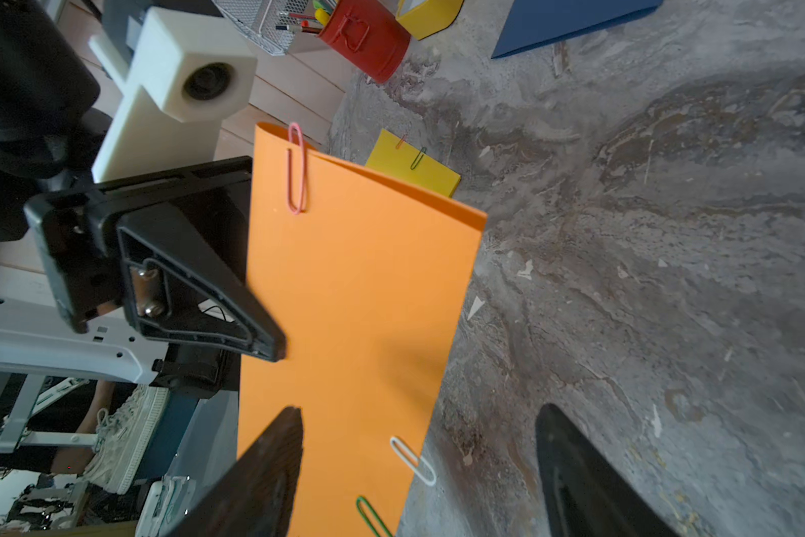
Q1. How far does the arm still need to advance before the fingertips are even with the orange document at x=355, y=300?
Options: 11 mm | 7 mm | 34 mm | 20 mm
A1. 34 mm

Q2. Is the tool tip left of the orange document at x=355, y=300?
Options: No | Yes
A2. No

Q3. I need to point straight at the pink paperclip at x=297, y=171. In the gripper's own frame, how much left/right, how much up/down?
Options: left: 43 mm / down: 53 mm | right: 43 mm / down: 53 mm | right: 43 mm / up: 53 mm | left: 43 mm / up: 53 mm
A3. left: 43 mm / up: 53 mm

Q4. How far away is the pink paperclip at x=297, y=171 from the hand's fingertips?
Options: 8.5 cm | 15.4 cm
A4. 8.5 cm

